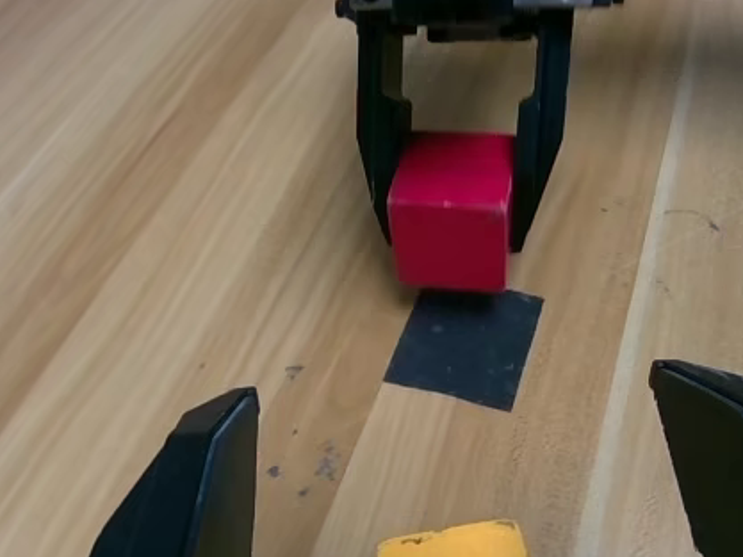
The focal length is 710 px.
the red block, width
Approx. 0.043m.
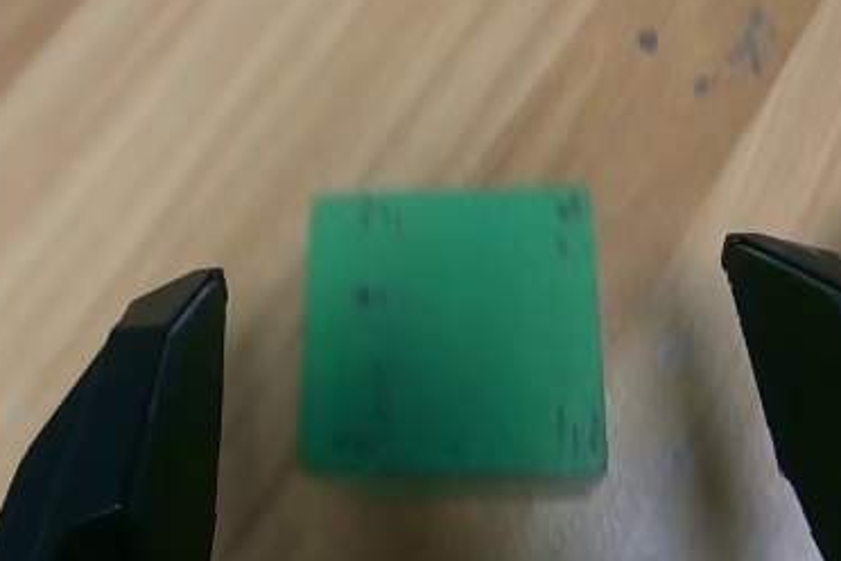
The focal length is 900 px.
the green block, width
Approx. 0.041m.
